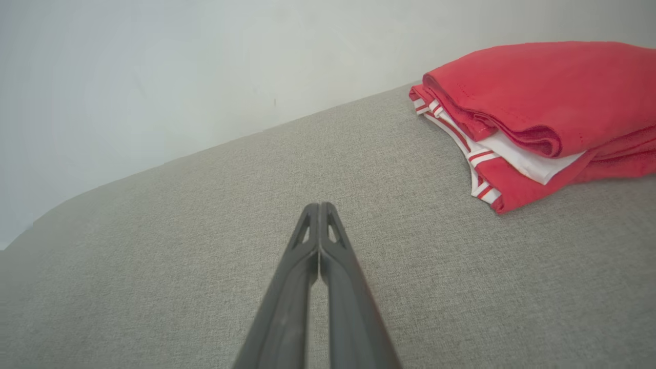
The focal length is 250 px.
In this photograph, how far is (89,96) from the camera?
1.731 feet

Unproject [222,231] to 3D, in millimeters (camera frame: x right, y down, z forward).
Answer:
(-103, 26, 242)

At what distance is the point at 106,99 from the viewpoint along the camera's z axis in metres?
0.534

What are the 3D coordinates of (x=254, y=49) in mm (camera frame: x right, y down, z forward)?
(-146, -304, 491)

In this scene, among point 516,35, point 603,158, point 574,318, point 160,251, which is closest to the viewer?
point 574,318

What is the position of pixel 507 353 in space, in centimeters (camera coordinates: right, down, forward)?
(9.2, 7.7, 12.5)

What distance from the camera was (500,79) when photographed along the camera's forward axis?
21.0 cm

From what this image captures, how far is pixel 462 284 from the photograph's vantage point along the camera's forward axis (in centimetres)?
15.1

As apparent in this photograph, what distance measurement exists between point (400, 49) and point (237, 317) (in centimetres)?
54.7

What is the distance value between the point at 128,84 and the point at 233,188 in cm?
45.2

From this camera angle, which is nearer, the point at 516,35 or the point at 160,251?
the point at 160,251

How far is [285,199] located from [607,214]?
0.791ft

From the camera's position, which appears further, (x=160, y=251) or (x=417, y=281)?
(x=160, y=251)

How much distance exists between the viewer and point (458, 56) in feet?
1.672

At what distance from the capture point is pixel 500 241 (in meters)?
0.161

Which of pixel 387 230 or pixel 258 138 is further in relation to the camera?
pixel 258 138

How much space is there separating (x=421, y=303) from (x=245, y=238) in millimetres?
153

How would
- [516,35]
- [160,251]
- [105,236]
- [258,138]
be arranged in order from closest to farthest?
[160,251] < [105,236] < [258,138] < [516,35]

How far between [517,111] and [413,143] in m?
0.090

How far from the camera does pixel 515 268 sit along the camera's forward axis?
148 millimetres

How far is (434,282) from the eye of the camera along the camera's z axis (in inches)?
6.14

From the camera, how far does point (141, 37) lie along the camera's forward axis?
0.466 m

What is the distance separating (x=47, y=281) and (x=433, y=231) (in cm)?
42.4
